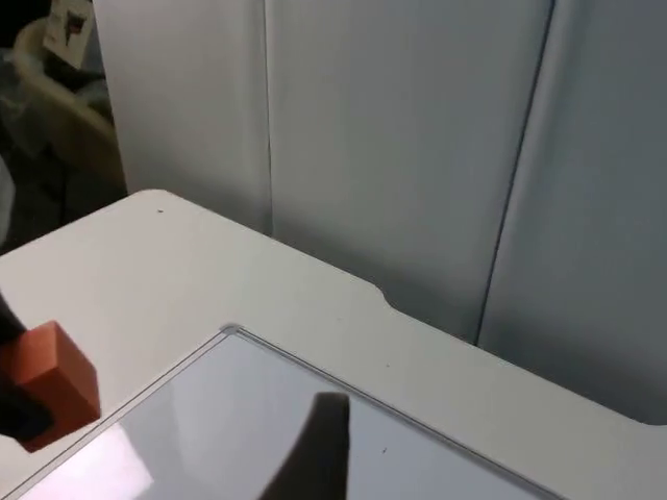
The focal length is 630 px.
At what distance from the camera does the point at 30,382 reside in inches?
14.45

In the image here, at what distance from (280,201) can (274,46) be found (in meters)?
0.25

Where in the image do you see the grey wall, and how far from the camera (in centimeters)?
(417, 136), 79.5 centimeters

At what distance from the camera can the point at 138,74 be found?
1.08 meters

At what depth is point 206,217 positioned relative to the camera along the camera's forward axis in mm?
1052

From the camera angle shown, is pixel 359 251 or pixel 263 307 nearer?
pixel 263 307

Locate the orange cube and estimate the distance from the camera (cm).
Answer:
(47,384), 37.2 cm

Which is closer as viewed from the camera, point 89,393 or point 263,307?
point 89,393

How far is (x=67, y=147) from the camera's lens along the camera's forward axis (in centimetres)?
196.3

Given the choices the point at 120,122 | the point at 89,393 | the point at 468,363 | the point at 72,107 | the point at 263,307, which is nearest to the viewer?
the point at 89,393

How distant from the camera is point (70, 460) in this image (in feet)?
2.13

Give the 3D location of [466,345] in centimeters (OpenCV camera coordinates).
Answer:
(17.2, 9.9, 81.8)

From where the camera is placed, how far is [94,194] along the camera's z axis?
2.03 metres

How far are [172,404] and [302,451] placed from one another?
0.66 metres

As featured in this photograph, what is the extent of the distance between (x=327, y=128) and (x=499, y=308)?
13.37 inches

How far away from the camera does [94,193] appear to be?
2.03 metres

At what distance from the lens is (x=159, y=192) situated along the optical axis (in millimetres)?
1113

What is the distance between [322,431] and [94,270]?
2.917 feet

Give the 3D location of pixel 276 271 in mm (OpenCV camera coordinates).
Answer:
(-83, 5, 935)
